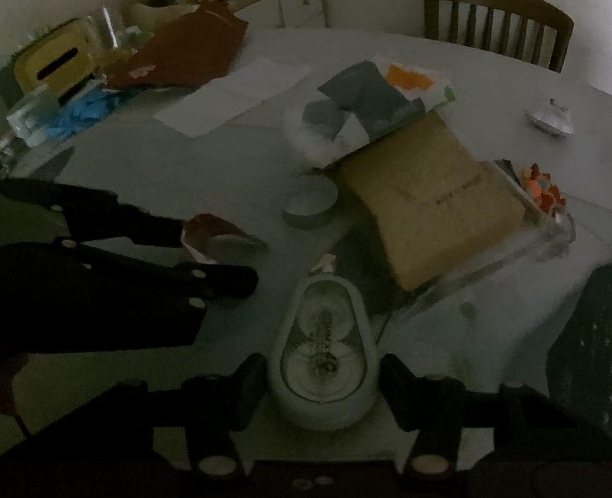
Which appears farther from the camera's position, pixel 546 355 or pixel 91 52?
pixel 91 52

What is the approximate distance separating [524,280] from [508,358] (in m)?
0.055

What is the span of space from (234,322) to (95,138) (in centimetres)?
34.9

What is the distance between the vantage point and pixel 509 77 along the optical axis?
35.7 cm

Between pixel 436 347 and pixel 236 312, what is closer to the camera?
pixel 436 347

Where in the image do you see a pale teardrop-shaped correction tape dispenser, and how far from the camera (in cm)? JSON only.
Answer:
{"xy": [323, 358], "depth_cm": 13.6}

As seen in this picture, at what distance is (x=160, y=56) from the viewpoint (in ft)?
1.378

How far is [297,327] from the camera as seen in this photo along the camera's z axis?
0.149m

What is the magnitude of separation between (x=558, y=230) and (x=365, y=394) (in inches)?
7.49

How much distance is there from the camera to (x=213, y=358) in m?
0.185

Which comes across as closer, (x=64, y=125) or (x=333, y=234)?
(x=333, y=234)

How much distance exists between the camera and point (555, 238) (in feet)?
0.668

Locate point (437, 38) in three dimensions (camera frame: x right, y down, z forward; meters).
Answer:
(0.395, -0.665, 0.930)

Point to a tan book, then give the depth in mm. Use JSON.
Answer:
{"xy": [429, 203], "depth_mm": 187}

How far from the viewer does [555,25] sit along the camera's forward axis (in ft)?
2.185

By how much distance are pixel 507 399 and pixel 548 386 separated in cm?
10.6

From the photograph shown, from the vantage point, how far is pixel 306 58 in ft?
1.389

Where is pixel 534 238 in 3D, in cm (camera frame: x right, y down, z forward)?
(15.2, -1.0, 20.6)

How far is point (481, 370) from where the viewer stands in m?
0.160
